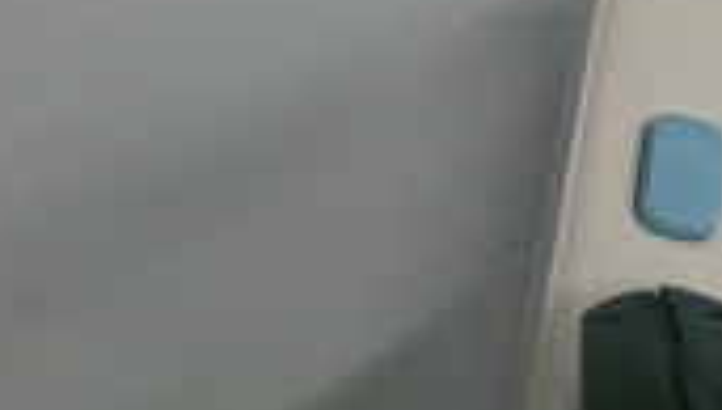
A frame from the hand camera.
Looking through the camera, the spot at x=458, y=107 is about 162 mm away.
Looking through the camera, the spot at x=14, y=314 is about 146 mm away.
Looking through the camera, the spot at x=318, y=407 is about 139 mm away.
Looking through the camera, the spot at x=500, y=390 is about 140 mm away.
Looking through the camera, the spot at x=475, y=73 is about 165 mm away.
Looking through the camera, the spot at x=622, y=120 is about 128 mm away.
